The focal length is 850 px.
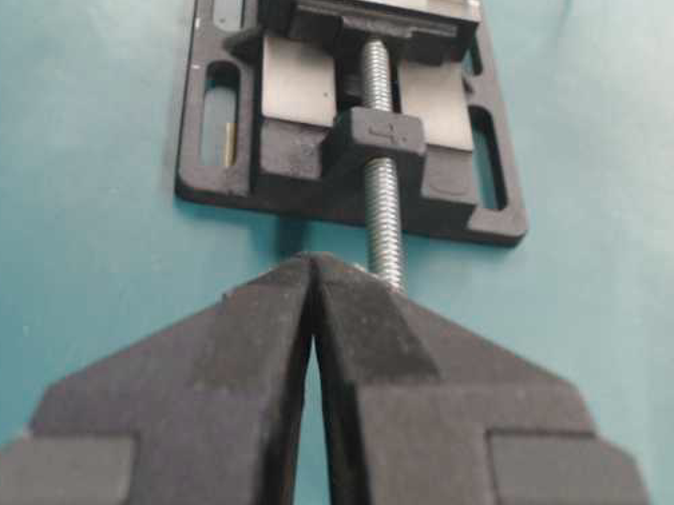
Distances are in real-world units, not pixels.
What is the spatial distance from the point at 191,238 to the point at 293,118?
0.071 meters

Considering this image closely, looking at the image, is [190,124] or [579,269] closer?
[190,124]

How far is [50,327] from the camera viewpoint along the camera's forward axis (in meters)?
0.317

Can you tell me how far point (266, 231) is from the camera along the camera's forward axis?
374 millimetres

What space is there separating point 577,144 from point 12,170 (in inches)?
11.53

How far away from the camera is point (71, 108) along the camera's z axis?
384mm

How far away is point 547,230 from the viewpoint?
0.424 meters

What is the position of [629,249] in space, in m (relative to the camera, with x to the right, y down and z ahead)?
(0.145, -0.002, 0.432)

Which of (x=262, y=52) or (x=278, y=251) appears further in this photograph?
(x=262, y=52)

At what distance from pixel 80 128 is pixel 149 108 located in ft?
0.116

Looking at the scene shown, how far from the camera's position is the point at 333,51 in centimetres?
41.1

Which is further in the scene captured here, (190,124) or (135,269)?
(190,124)

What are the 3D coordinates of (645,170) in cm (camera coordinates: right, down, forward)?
(16.8, -4.5, 47.3)

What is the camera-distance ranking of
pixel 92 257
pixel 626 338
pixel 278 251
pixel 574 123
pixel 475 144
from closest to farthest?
pixel 92 257 → pixel 278 251 → pixel 626 338 → pixel 475 144 → pixel 574 123

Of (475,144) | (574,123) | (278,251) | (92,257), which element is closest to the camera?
(92,257)

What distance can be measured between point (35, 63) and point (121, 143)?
62 millimetres

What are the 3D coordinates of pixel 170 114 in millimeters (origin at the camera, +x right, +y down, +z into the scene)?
(-79, -66, 400)

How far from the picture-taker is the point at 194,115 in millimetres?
392

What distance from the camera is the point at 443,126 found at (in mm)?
404

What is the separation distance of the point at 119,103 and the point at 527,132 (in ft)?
0.710

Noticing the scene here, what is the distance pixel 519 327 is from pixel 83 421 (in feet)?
1.055

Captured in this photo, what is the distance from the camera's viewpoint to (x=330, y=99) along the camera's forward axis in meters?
0.392

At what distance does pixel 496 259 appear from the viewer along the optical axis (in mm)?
403
